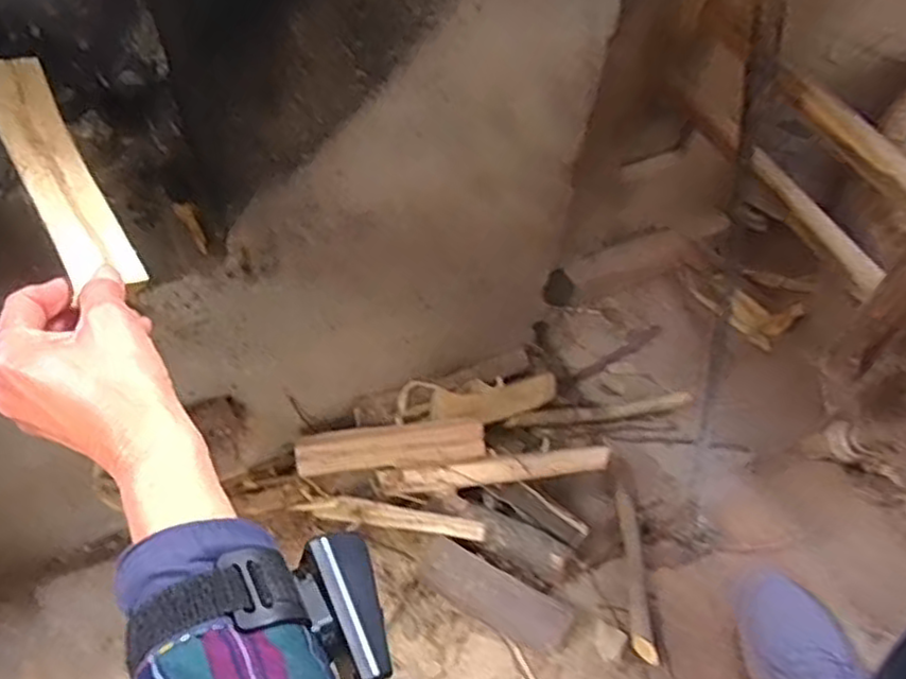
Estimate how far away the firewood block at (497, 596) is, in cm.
75.6
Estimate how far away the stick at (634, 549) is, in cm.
79.9
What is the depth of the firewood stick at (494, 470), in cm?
76.9
